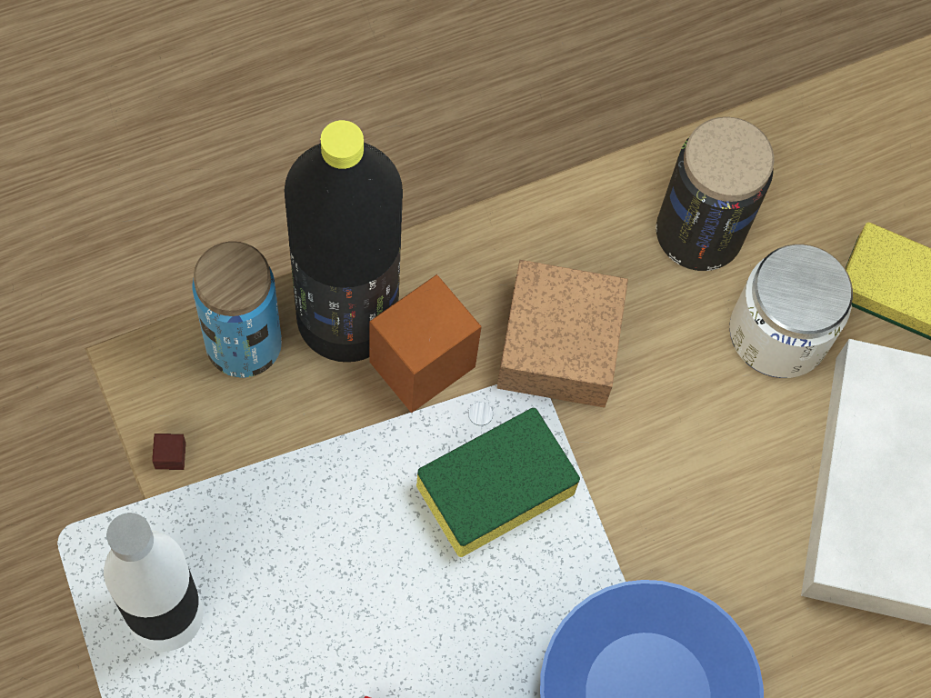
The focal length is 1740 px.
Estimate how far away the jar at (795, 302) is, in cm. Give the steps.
Real size ~ 11.9 cm
Endpoints: (761, 372), (822, 250)
Apparent size = sqrt((822 - 761)**2 + (372 - 250)**2) = 136 px
Distance = focal length * real size / apparent size = 1740 * 11.9 / 136 = 152.2 cm
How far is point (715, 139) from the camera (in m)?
1.422
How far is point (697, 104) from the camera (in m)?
2.363
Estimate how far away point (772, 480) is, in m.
1.468
